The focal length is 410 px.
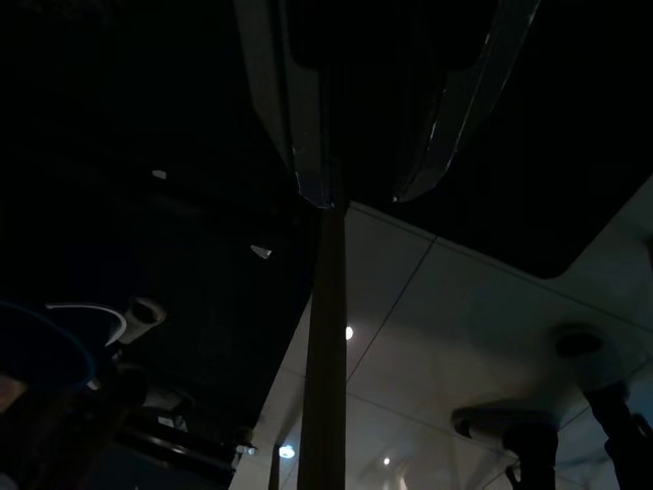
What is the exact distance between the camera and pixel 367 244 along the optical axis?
2.927 ft

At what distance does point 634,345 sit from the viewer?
0.915m

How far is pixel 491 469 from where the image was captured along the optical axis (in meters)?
1.249

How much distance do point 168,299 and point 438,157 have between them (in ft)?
3.611

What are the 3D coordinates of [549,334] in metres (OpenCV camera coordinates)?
(0.500, 0.191, 0.936)

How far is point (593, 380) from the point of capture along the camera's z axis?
0.929 m

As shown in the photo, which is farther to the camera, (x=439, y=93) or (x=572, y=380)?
(x=572, y=380)

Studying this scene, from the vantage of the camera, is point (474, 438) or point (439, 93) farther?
point (474, 438)

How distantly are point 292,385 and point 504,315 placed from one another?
61.6cm

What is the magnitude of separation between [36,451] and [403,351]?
34.67 inches

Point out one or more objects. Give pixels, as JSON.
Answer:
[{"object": "table leg", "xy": [323, 358]}]

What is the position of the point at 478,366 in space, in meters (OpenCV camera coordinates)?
(0.369, 0.291, 1.027)

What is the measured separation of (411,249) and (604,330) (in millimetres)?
468

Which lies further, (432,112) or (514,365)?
(514,365)

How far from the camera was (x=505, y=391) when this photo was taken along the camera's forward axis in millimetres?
1057

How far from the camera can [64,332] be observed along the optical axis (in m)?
0.769

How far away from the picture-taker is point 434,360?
1.044m

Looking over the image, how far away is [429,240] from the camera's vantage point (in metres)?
0.863
